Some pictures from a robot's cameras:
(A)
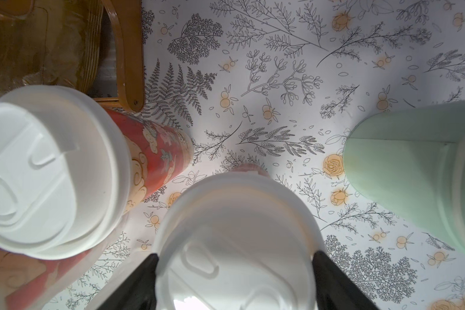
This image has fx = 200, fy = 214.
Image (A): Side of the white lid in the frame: left.
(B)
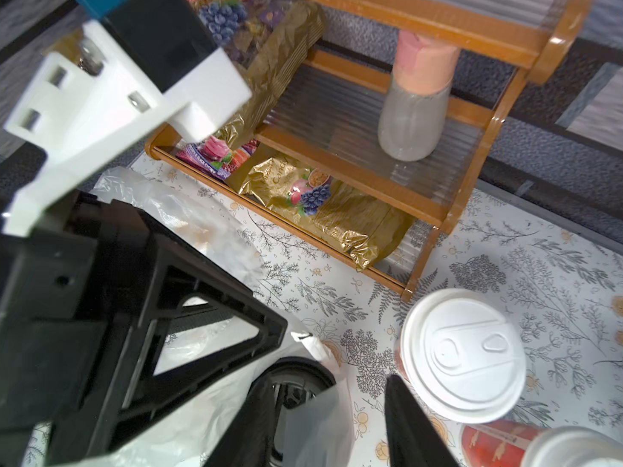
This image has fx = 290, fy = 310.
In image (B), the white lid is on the right.
